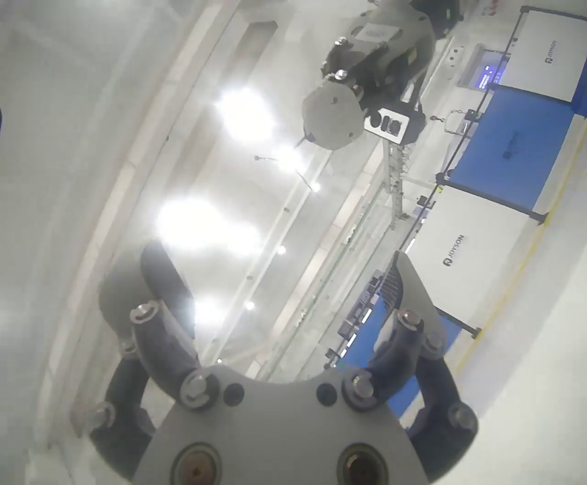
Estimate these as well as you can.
the surface at (117, 401) / the surface at (227, 90) distance - 6.4 metres
point-to-point distance the surface at (508, 63)–the surface at (80, 26) - 6.4 metres
range the surface at (510, 240) to the surface at (480, 377) - 1.5 metres
shallower of the surface at (259, 332) and the surface at (480, 377) - the surface at (480, 377)
